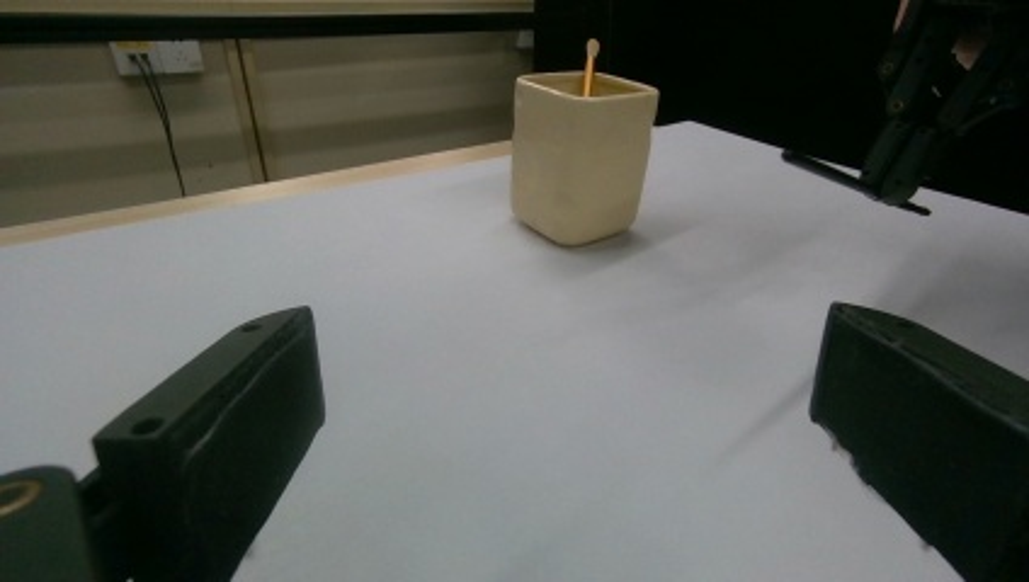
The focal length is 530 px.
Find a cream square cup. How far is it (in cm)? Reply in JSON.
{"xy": [581, 141], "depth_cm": 34.3}
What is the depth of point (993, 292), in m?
0.37
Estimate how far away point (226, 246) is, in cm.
36.9
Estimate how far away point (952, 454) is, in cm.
6.5
